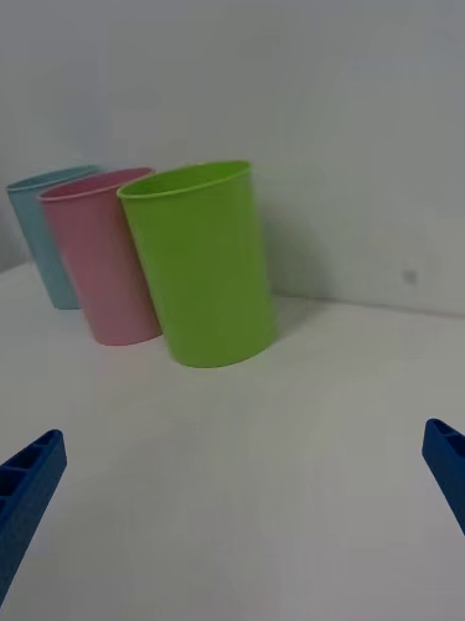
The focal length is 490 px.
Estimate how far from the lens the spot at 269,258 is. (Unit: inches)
Close to 27.9 in.
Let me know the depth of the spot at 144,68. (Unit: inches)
Depth: 26.6 in.
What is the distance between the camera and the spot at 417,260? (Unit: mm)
Somewhere near 569 mm.
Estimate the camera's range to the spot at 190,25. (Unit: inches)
Approximately 23.3 in.
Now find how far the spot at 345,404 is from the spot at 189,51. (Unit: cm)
Roughly 47.6 cm in a straight line.
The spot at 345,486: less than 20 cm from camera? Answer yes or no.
no
